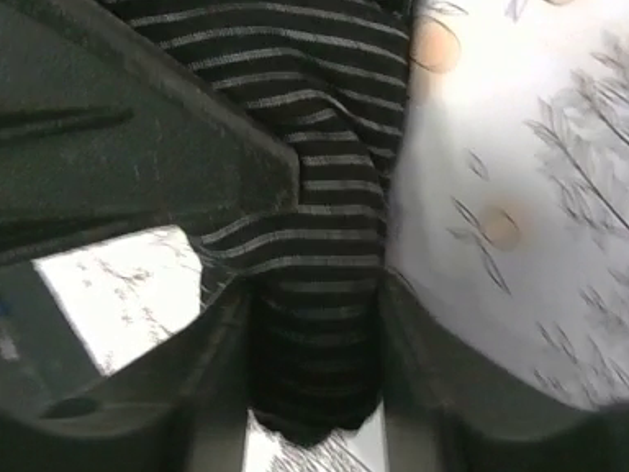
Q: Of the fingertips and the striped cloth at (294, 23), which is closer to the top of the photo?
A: The striped cloth at (294, 23)
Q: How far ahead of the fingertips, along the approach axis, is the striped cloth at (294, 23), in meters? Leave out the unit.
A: 0.029
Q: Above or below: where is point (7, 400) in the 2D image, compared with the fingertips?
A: Below
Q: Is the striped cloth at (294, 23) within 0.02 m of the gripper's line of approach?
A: No
